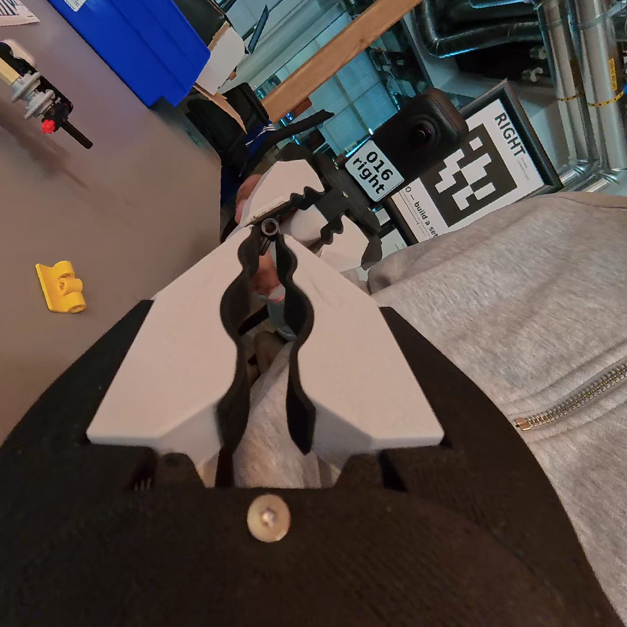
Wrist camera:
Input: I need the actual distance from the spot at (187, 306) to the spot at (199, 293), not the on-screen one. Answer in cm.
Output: 0.6 cm.
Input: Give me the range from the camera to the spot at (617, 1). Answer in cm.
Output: 197.0 cm.
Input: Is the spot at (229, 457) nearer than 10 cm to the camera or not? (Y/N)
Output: N.
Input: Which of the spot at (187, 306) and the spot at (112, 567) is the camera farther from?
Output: The spot at (187, 306).
